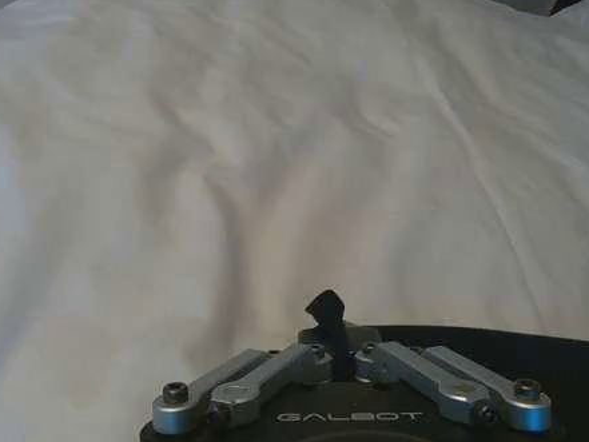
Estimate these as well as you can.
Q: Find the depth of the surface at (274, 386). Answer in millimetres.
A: 145 mm
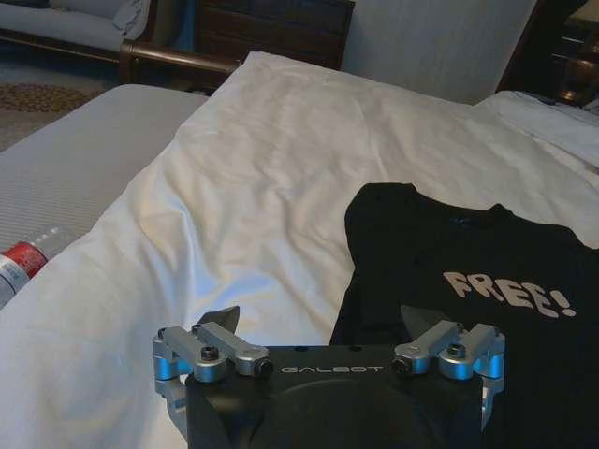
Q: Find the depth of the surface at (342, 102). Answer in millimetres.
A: 1075 mm
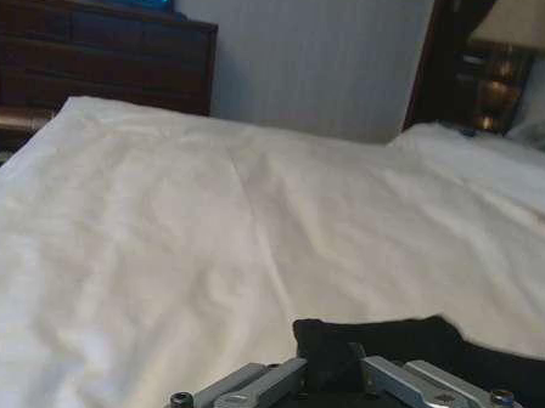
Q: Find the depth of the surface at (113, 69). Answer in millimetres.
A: 2740 mm
